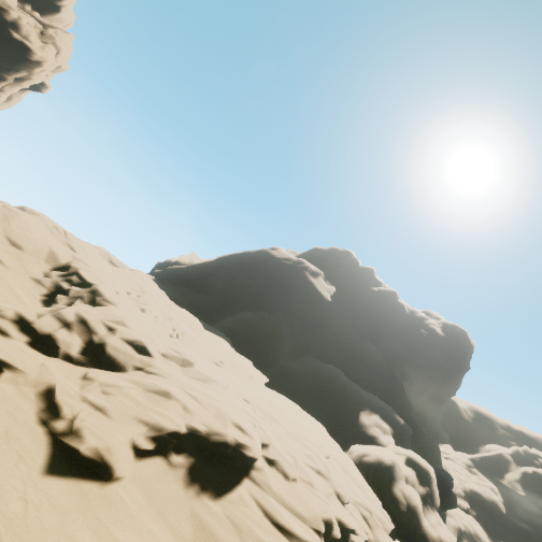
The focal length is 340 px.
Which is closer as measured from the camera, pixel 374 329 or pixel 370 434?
pixel 370 434

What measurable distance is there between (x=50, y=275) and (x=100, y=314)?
338 centimetres

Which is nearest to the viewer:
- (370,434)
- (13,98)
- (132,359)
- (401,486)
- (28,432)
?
(28,432)

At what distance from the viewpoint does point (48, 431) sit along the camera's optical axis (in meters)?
7.54

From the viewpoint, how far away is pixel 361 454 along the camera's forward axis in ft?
80.7

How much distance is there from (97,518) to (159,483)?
1.77m

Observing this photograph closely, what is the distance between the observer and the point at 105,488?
695cm

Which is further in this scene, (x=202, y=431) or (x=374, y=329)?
(x=374, y=329)

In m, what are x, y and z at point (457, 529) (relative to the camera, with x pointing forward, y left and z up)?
(41.51, -23.67, -32.80)

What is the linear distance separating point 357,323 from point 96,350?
46294mm

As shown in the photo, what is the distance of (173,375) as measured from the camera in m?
12.4

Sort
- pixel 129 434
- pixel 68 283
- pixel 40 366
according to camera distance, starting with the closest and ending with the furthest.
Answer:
pixel 129 434 → pixel 40 366 → pixel 68 283

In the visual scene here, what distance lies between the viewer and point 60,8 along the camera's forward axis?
5263 centimetres

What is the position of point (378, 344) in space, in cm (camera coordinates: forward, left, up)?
(5173, -1650, -1143)

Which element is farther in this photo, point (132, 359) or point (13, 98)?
point (13, 98)

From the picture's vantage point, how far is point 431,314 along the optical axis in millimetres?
61890

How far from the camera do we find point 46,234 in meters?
16.0

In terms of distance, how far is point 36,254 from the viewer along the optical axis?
555 inches

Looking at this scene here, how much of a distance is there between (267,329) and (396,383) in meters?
21.3

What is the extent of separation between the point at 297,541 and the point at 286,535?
0.35 meters

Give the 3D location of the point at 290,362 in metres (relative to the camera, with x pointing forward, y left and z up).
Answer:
(38.39, -2.34, -10.49)

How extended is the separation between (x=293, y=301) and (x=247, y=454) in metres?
36.7

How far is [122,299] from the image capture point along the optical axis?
50.3 ft
